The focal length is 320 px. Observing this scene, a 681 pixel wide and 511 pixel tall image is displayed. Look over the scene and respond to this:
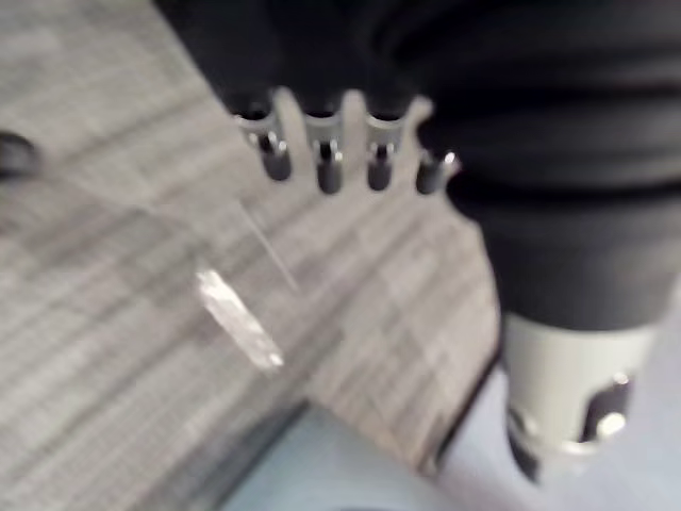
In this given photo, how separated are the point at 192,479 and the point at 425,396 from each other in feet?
2.362

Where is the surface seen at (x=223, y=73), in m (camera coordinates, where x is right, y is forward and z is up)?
(-0.040, 0.105, 0.061)

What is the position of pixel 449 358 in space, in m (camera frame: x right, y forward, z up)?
(0.363, 1.159, -0.345)

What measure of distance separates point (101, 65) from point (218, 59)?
585 millimetres

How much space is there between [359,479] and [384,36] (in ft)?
2.028

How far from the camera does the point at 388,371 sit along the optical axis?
3.139 ft

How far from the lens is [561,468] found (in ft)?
0.531

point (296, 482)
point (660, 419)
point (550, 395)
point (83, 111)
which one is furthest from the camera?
point (660, 419)

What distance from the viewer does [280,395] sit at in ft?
2.393

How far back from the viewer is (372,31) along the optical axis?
0.079 metres

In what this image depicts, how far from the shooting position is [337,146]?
14.1 centimetres

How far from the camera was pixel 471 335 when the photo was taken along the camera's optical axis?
1.256m

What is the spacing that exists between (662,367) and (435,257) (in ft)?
2.573

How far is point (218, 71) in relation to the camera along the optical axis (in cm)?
10.4

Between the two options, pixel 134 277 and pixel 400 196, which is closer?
pixel 134 277

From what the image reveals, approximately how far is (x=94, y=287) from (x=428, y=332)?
900 millimetres

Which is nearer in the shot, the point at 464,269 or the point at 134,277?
the point at 134,277

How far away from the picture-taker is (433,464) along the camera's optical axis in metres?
1.048

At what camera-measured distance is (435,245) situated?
109.0cm

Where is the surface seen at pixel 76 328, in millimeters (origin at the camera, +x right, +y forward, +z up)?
(-422, 498, -103)

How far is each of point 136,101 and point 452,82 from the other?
632 millimetres

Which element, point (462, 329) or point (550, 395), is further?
point (462, 329)

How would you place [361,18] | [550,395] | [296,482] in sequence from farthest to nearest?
[296,482] > [550,395] > [361,18]
